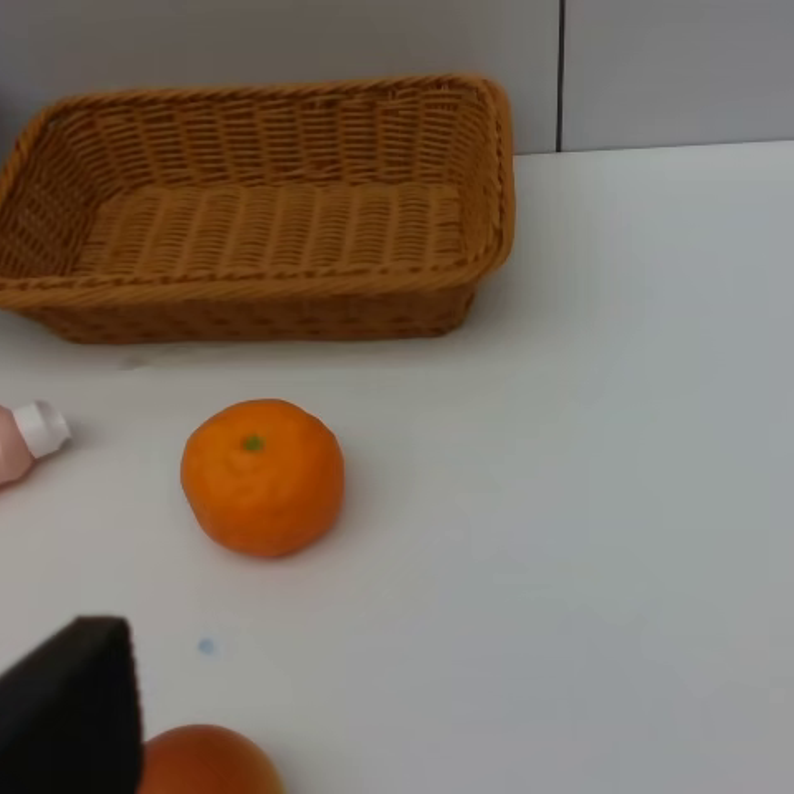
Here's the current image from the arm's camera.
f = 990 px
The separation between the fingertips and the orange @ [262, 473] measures 312 mm.
